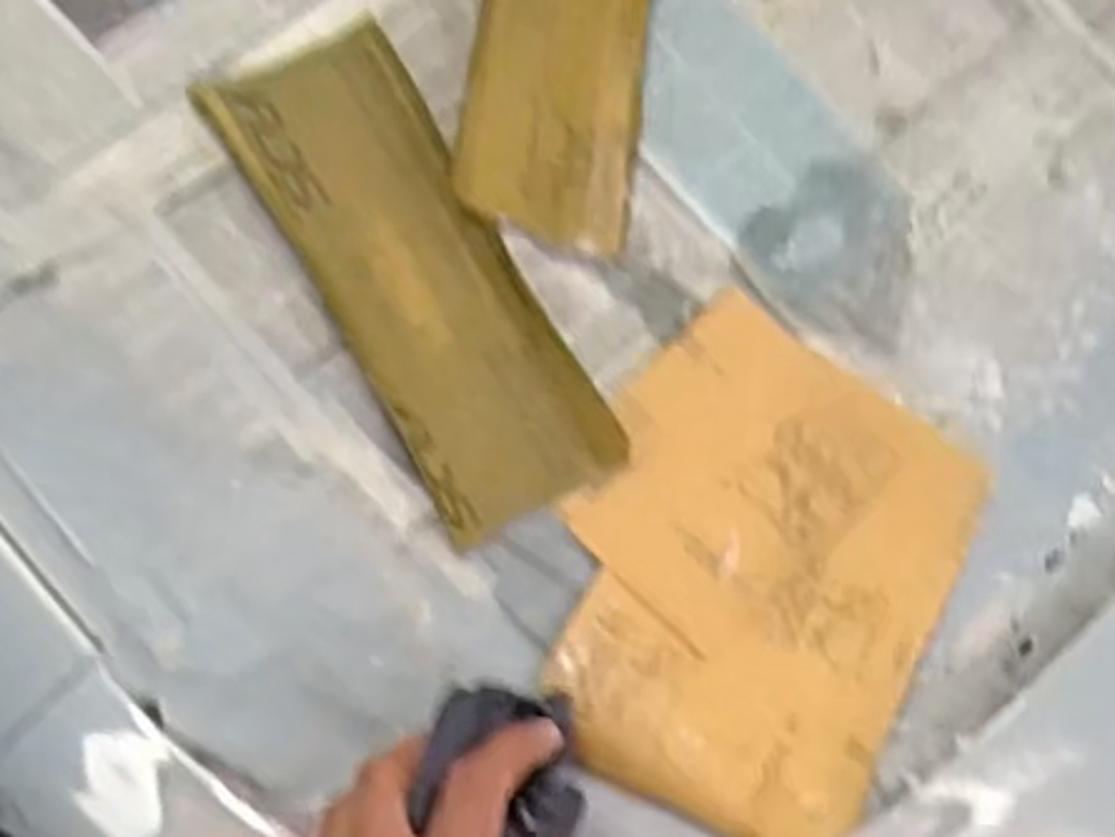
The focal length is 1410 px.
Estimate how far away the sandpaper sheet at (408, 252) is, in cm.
61.8
